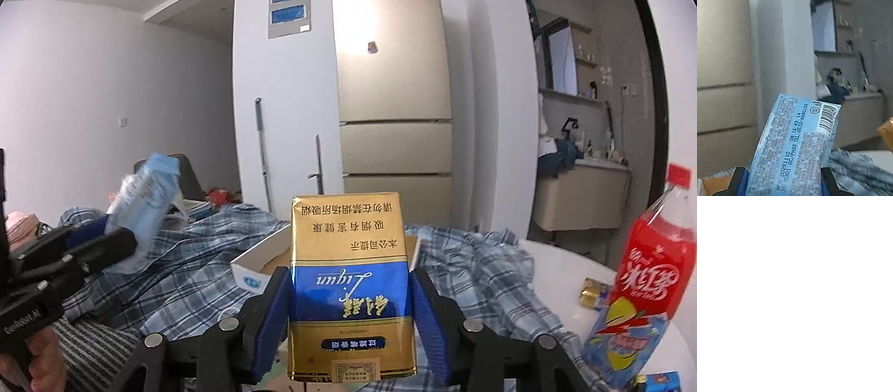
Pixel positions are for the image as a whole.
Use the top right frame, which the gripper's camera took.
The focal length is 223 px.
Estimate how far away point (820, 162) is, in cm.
10.9
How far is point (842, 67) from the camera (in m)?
2.25
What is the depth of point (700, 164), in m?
1.20
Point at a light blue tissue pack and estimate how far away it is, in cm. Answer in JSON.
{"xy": [791, 157], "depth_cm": 11.0}
